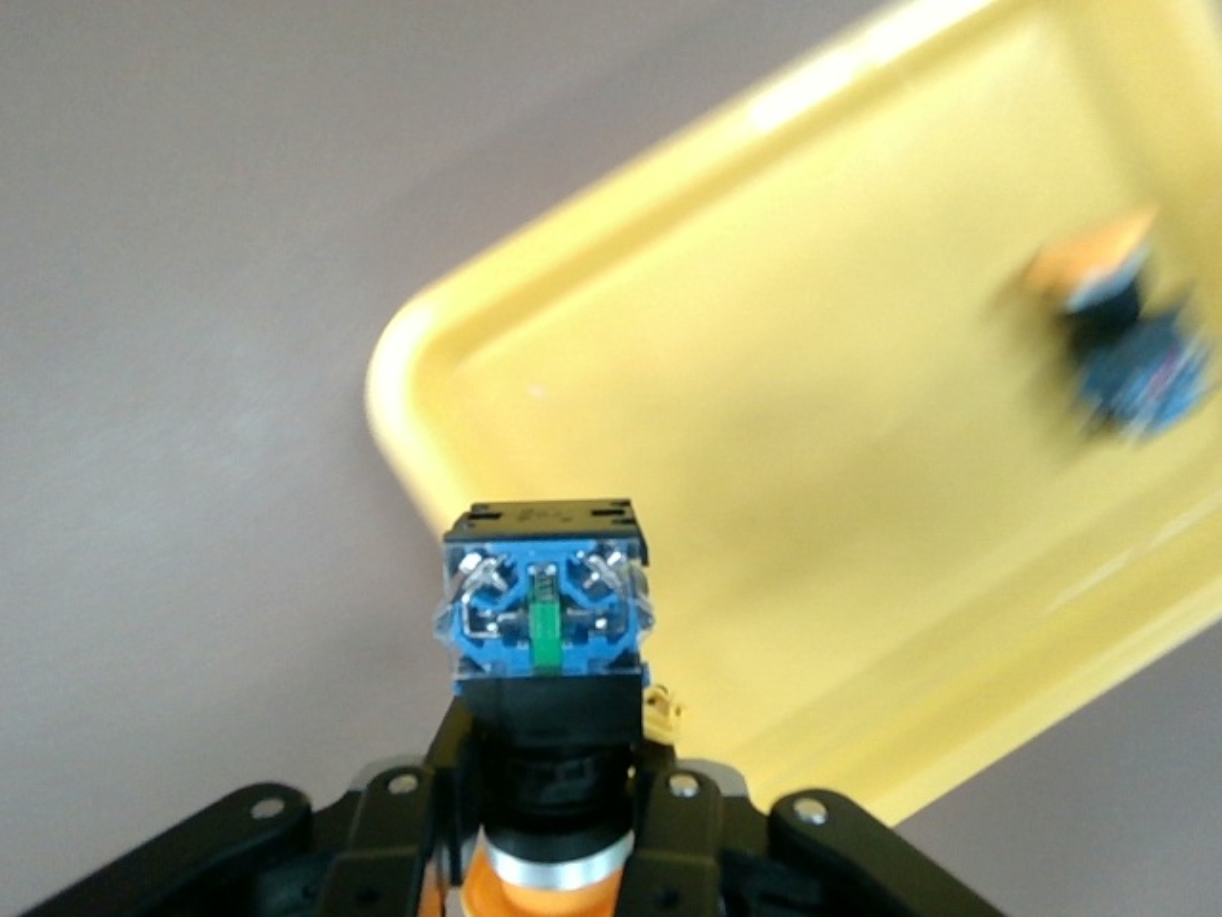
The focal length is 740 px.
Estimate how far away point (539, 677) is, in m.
0.12
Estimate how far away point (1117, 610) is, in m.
0.31
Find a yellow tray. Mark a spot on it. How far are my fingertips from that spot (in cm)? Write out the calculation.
Where the fingertips would meet: pixel (567, 730), depth ≈ 16.4 cm
Yellow tray: pixel (774, 339), depth ≈ 29.2 cm
Ahead = object depth - fingertip depth = 29.2 - 16.4 = 12.8 cm
Right of the fingertips ≈ 7.3 cm
Down from the fingertips ≈ -10.8 cm
Distance = sqrt(ahead^2 + right^2 + down^2) = sqrt(12.8^2 + 7.3^2 + (-10.8)^2) = 18.3 cm
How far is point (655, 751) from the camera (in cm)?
13.0
